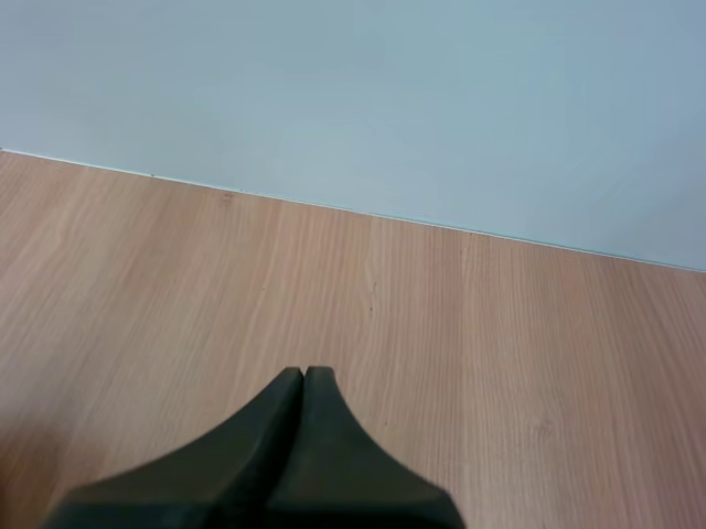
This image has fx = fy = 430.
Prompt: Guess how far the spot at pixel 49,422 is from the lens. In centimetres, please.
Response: 26.6

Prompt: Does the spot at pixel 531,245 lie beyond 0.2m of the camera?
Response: yes

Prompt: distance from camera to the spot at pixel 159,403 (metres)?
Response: 0.279

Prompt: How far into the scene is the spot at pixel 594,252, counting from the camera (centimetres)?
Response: 39.2

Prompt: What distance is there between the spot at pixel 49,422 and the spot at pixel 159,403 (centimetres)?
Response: 6.6

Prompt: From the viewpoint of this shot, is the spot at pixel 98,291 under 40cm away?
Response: yes

